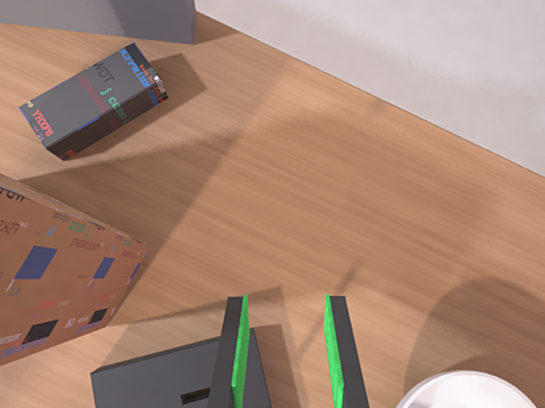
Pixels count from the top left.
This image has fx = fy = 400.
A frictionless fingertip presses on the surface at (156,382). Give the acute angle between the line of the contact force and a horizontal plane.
90 deg
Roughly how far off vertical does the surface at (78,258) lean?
0 deg
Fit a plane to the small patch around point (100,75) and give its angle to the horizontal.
0 deg
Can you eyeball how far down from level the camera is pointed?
78 deg
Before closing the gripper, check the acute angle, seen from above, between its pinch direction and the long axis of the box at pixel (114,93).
36 deg
